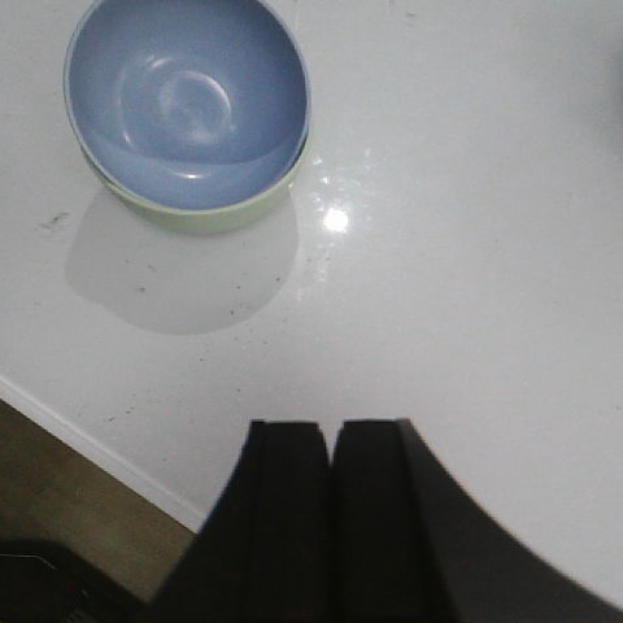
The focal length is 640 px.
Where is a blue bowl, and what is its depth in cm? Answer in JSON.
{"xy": [186, 91], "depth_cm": 40.9}
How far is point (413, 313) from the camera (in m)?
0.39
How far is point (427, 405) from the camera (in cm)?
36.9
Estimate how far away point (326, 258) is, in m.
0.41
